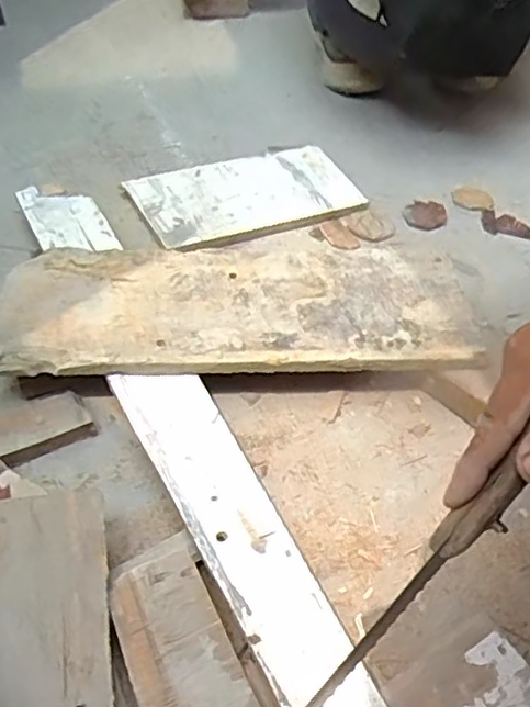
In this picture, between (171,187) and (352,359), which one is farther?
(171,187)

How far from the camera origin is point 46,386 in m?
0.679

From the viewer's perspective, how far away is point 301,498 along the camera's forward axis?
609mm

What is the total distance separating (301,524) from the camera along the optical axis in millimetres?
591

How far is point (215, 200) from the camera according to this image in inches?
35.52

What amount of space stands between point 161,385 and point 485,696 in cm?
38.1

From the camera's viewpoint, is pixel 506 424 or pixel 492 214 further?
pixel 492 214

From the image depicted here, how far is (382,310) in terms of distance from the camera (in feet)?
2.285

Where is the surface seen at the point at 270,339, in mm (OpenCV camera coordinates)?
(7, -11, 666)

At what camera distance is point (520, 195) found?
923 mm

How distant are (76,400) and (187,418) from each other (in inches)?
4.42

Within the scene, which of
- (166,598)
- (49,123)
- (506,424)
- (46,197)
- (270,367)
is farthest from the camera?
(49,123)

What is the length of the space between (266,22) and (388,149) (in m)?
0.460

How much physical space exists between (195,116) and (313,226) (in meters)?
0.302

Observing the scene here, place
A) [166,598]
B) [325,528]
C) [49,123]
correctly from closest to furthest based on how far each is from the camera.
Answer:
[166,598] < [325,528] < [49,123]

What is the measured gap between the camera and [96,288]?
70.8 centimetres

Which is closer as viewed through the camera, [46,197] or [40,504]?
[40,504]

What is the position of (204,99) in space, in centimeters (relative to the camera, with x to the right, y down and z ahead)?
(-8.7, -38.2, 111.6)

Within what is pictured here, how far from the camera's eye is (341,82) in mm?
1118

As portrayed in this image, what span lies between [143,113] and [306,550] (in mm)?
725

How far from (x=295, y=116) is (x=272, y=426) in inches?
23.21

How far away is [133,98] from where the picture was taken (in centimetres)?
107.9

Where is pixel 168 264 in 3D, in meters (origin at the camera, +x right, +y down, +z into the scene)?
(-0.097, -0.089, 0.740)
